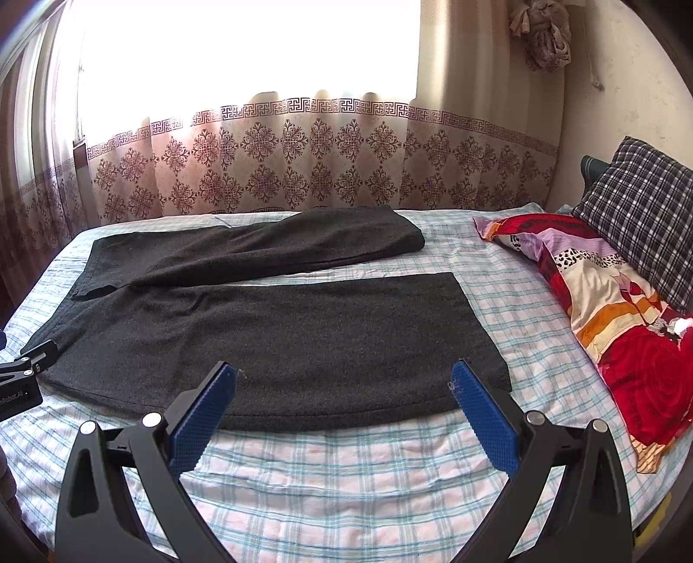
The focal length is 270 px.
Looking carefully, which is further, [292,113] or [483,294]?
[292,113]

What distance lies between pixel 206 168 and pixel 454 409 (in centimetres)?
100.3

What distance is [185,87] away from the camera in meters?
0.597

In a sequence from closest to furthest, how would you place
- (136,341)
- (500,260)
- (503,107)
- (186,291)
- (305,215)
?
(136,341), (186,291), (500,260), (305,215), (503,107)

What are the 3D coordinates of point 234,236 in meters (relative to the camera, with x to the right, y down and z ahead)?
(-0.231, -0.102, 0.521)

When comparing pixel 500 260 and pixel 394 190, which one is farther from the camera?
pixel 394 190

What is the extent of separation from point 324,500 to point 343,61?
3.363ft

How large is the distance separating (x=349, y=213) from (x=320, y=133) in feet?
1.195

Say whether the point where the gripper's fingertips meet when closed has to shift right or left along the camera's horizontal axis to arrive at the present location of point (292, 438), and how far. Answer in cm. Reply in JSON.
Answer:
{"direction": "left", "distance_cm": 5.4}

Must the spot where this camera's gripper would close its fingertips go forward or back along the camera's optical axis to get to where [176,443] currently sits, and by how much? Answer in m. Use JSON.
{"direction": "back", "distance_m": 0.075}

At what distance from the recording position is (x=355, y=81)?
68.1 centimetres

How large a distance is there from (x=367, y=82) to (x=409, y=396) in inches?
34.93

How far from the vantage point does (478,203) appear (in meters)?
0.923

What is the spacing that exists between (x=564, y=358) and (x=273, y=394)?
397mm

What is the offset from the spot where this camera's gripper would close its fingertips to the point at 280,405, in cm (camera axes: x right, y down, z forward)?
(-6.9, 9.0, 12.5)

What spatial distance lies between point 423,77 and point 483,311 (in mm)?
791

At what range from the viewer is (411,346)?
323 millimetres

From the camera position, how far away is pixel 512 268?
0.463 meters

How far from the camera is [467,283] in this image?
0.433m

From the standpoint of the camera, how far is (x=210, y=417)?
0.078 metres

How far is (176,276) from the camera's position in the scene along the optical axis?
1.294ft

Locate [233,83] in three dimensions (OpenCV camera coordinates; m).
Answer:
(-0.369, -0.667, 0.637)

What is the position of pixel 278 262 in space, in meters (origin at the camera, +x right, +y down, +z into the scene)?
(-0.117, -0.040, 0.455)

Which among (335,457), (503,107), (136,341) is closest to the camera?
(335,457)

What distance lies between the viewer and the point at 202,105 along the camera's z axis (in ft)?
2.140

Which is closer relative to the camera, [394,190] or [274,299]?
[274,299]

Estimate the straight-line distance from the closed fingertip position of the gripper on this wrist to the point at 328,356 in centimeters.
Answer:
19.1
